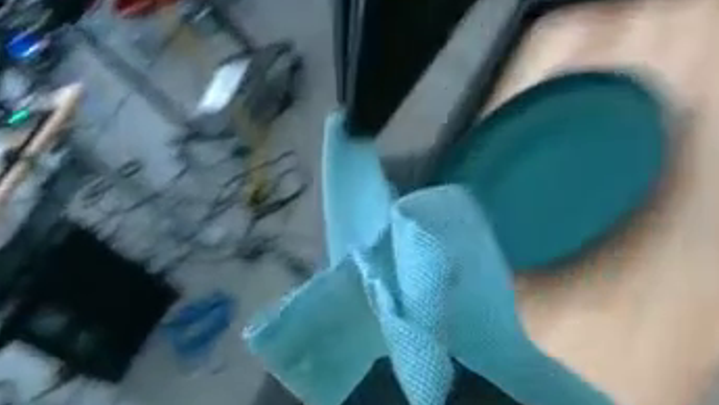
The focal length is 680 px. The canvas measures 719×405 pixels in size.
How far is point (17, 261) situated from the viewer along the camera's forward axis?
2.48m

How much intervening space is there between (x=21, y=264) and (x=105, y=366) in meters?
0.50

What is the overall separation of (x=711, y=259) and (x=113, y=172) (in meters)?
2.59

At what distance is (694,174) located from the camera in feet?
1.58

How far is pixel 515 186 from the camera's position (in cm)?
57.5

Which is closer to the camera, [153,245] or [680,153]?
[680,153]

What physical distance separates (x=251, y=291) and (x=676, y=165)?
200.4 cm

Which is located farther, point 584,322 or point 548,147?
point 548,147

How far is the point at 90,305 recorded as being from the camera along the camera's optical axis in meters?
2.54

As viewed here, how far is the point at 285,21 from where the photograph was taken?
150.30 inches

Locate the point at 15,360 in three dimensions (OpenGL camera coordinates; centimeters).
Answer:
(-149.6, -68.5, -285.7)

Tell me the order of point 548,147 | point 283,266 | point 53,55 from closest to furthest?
point 548,147, point 283,266, point 53,55

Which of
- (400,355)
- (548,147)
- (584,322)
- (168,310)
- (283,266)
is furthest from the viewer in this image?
(168,310)

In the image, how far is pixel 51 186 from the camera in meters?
2.64

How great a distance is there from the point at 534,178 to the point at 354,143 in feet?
1.24

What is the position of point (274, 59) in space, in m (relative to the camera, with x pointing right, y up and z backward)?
(-0.390, 0.648, -3.180)

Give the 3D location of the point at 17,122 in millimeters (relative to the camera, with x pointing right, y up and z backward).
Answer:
(-1276, 296, -2541)

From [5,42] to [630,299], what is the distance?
2787 mm

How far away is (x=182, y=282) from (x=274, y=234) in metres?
0.52

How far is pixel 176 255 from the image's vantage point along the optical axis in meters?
2.90

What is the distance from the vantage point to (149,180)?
306.5 cm

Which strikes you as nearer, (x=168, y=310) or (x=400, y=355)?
(x=400, y=355)

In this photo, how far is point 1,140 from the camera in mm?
2514
